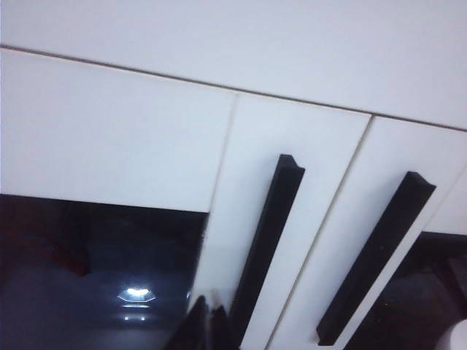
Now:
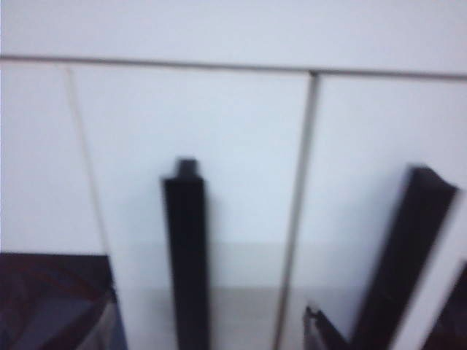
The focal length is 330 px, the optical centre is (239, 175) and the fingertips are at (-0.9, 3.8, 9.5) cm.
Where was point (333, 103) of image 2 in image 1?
[377, 133]
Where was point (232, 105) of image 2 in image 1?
[323, 126]
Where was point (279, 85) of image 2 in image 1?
[353, 119]
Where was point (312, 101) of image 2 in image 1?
[366, 131]
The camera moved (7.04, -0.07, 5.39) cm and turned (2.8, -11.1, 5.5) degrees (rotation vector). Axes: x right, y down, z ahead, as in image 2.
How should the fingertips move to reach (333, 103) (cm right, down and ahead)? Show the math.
In image 1: (377, 133)
Lens distortion: small
Without the rotation = (377, 133) rotated by (-2.8, 11.1, -5.5) degrees = (454, 128)
Shift in x = 454 − 333 = 121 px
Pixels from centre = 454 − 239 = 215 px
Depth = (focal length × move right − pixels from centre × move ahead) / shift = (330 × 7.04 − 215 × 5.39) / 121 = (2323.2 − 1158.85) / 121 = 1164.35 / 121 = 9.6 cm
Right of the camera = (x − centre x) × depth / focal length = (333 − 239) × 9.6 / 330 = 2.7 cm
Down from the camera = (y − centre y) × depth / focal length = (103 − 175) × 9.6 / 330 = -2.1 cm
Offset = (right, down, depth) − fingertips = (2.7, -2.1, 9.6) − (-0.9, 3.8, 9.5) = (3.6, -5.9, 0.1) cm
Between the fingers? no
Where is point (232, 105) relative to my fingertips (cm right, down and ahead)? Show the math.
In image 1: (323, 126)
Lens distortion: small
Without the rotation = (323, 126) rotated by (-2.8, 11.1, -5.5) degrees = (390, 128)
Shift in x = 390 − 232 = 158 px
Pixels from centre = 390 − 239 = 151 px
Depth = (focal length × move right − pixels from centre × move ahead) / shift = (330 × 7.04 − 151 × 5.39) / 158 = (2323.2 − 813.89) / 158 = 1509.31 / 158 = 9.6 cm
Right of the camera = (x − centre x) × depth / focal length = (232 − 239) × 9.6 / 330 = -0.2 cm
Down from the camera = (y − centre y) × depth / focal length = (105 − 175) × 9.6 / 330 = -2.0 cm
Offset = (right, down, depth) − fingertips = (-0.2, -2.0, 9.6) − (-0.9, 3.8, 9.5) = (0.7, -5.8, 0.1) cm
Between the fingers? no
